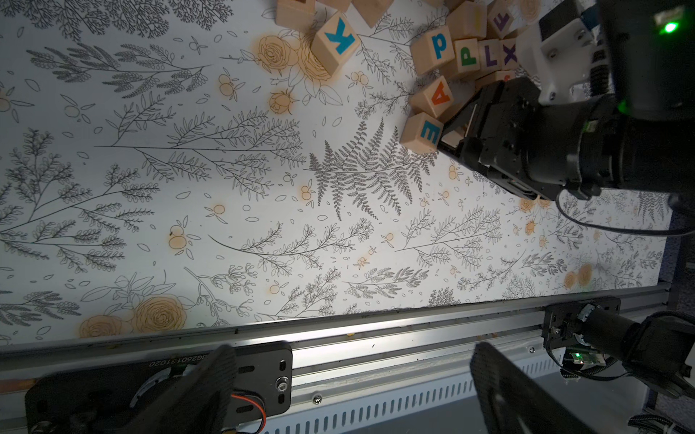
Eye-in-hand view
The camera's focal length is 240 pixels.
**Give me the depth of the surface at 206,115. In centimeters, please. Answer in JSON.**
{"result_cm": 20.9}

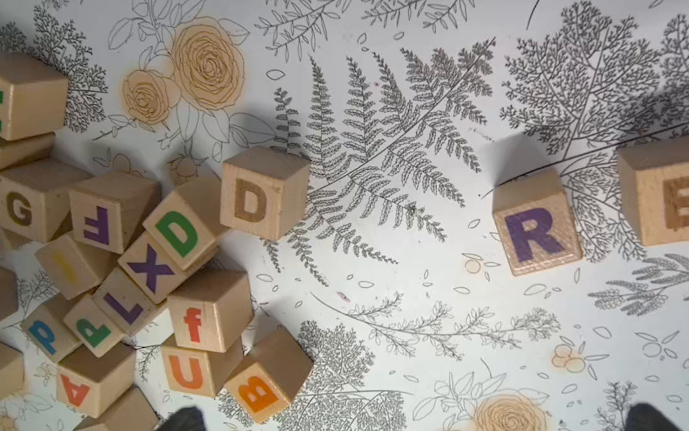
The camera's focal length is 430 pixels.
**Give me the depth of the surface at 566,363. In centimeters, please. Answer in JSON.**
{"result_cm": 20.8}

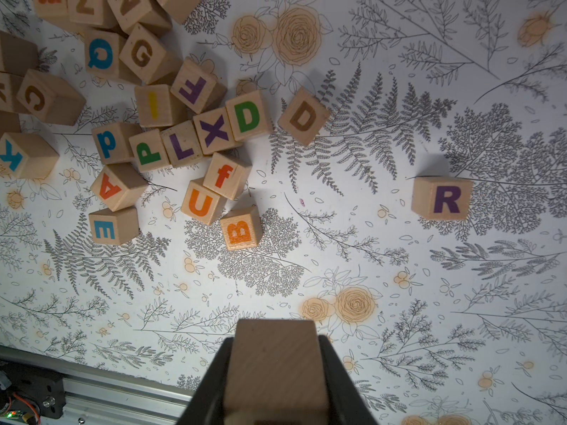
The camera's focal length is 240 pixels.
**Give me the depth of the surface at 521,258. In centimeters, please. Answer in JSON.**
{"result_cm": 22.4}

